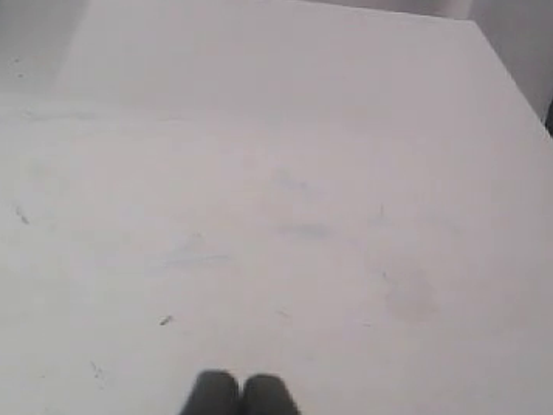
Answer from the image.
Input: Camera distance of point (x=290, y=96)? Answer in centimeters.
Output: 57.8
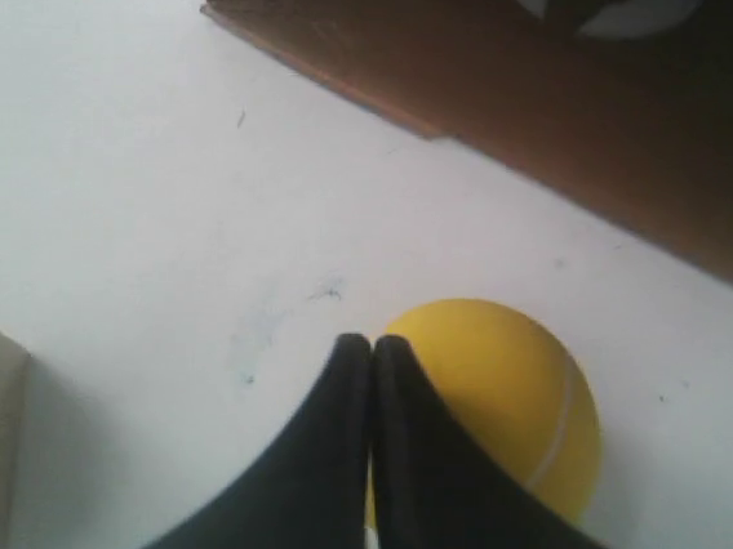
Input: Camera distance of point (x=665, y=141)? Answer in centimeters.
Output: 21.6
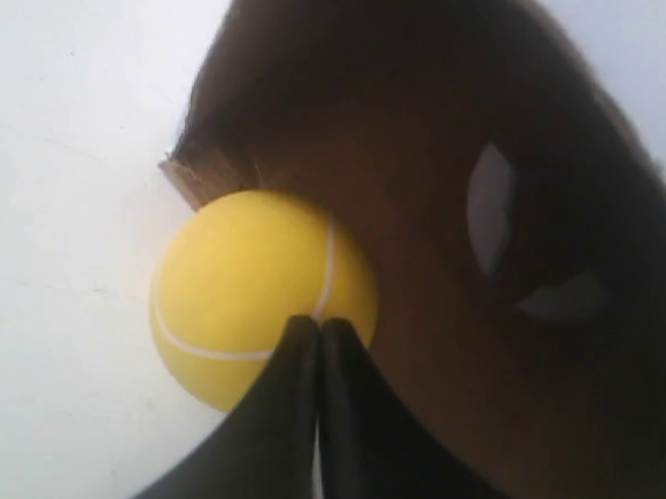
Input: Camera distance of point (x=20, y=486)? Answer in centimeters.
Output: 15.2
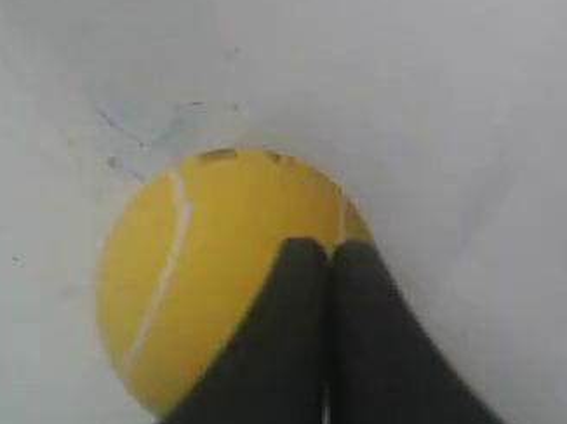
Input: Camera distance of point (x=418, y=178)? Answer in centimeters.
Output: 22.7
